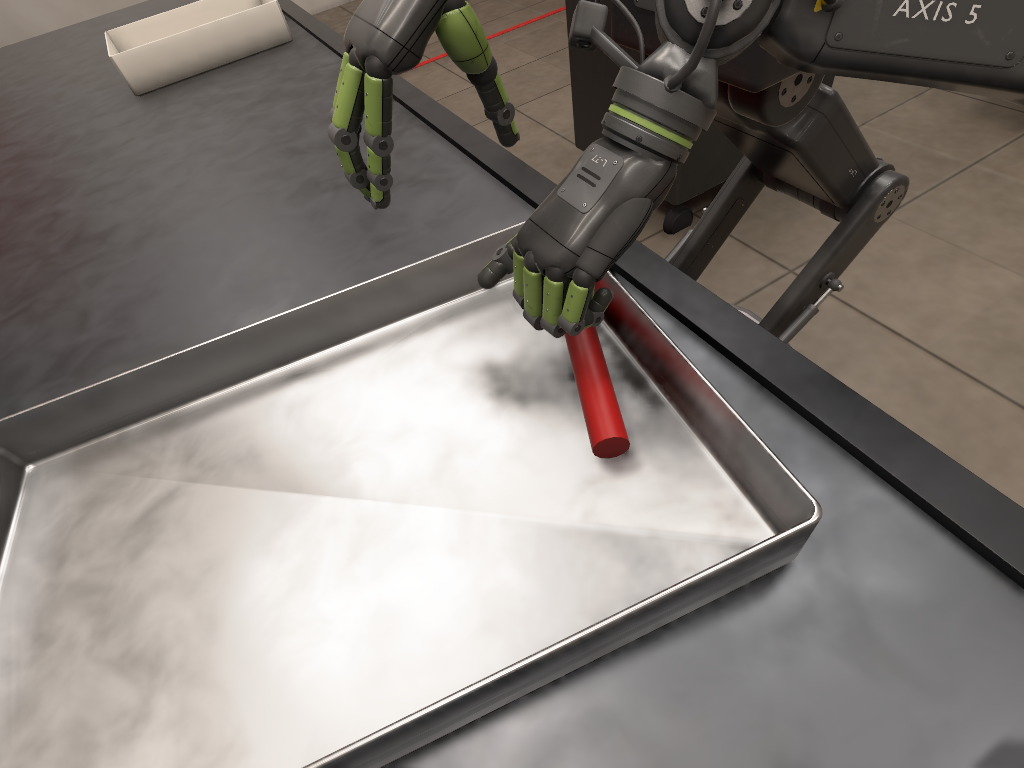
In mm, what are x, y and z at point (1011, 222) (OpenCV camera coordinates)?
(1622, -524, 1739)

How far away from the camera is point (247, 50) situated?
3.891 feet

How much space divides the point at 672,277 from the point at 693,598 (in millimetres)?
306

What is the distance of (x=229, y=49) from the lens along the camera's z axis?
1.169 m

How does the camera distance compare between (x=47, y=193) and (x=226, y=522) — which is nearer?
(x=226, y=522)

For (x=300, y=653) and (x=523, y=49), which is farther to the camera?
(x=523, y=49)

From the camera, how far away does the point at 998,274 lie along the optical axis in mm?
1610

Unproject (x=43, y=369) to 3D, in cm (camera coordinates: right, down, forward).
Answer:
(-51.5, -1.6, 58.9)

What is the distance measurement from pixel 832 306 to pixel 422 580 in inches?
66.14

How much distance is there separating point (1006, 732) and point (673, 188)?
1.799 metres

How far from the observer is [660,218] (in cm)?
204.7

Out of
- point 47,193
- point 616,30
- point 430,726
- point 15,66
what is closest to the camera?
point 430,726

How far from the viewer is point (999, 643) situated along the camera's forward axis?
29.5 cm

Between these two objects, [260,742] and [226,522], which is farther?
[226,522]

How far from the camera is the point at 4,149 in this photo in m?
1.065

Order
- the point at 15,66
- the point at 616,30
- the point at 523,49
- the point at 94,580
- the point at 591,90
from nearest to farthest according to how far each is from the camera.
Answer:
the point at 94,580 → the point at 616,30 → the point at 15,66 → the point at 591,90 → the point at 523,49

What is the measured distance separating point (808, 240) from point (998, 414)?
2.580 feet

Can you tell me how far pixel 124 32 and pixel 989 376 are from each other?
7.519 feet

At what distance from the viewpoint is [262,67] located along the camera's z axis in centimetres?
113.5

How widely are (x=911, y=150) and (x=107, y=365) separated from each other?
8.628ft

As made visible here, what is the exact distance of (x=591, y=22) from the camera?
0.374 m

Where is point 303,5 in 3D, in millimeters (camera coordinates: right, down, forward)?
(-1788, -3246, 4594)

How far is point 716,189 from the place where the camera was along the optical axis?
2.108 metres
